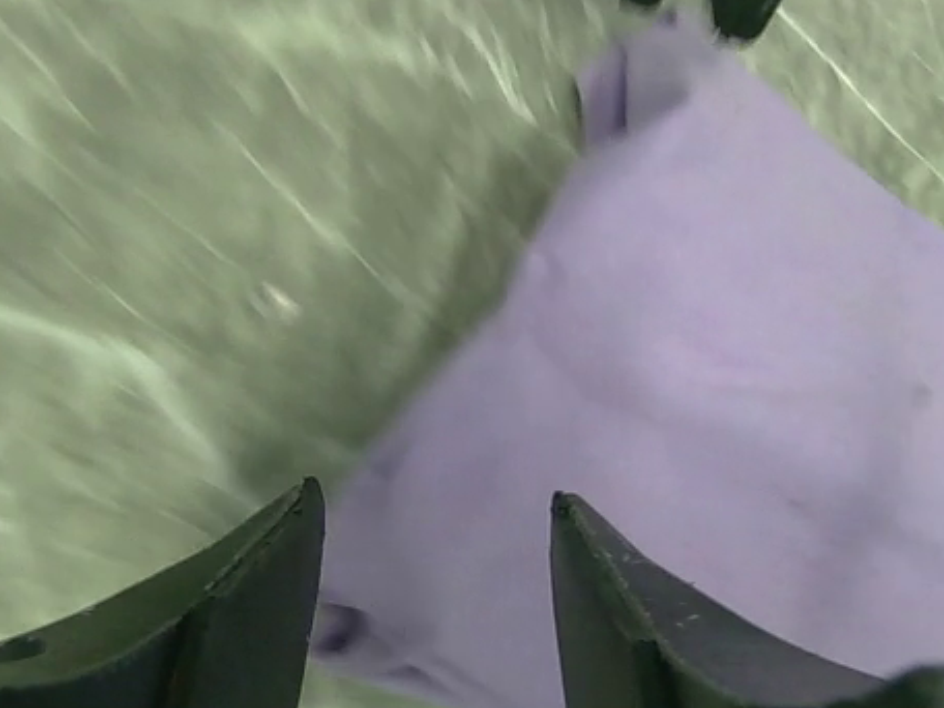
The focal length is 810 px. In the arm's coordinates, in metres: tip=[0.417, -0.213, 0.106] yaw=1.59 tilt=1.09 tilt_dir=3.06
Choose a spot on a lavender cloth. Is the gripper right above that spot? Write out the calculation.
Lavender cloth: pixel (858, 427)
Spot straight below the gripper: (394, 530)
Offset right in the image ≈ 0.138 m
Offset up in the image ≈ 0.033 m
Image right, in the arm's axes = (cos(yaw), sin(yaw)) = (cos(1.59), sin(1.59)) = (-0.019, 1.000)
Image up, in the arm's axes = (-sin(yaw), cos(yaw)) = (-1.000, -0.019)
Move = offset right × image right + offset up × image up = 0.138 × (-0.019, 1.000) + 0.033 × (-1.000, -0.019) = (-0.036, 0.137) m
Target = tip + move = (0.417, -0.213) + (-0.036, 0.137) = (0.381, -0.076) m
Distance to move = √((-0.036)² + 0.137²) = 0.142 m
Lined up (within 0.02 m)? 0.142 ≥ 0.02, so no
